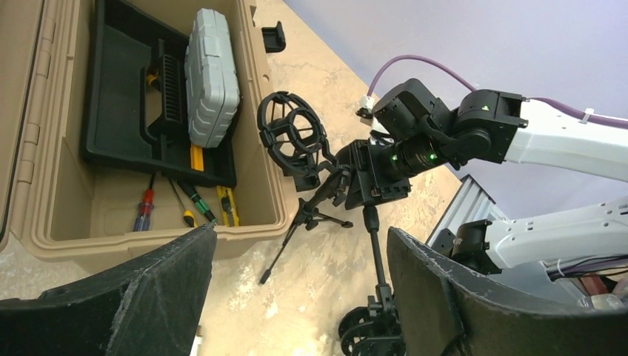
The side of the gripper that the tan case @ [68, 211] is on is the left.
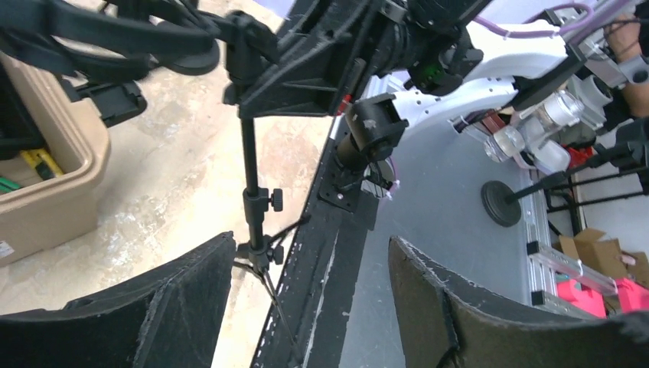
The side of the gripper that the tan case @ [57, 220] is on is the left.
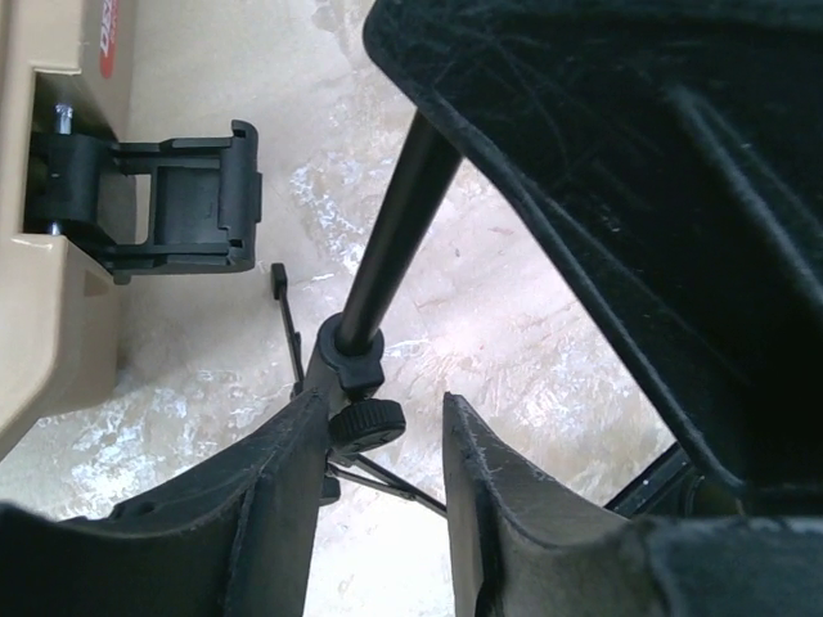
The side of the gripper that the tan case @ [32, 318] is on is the left.
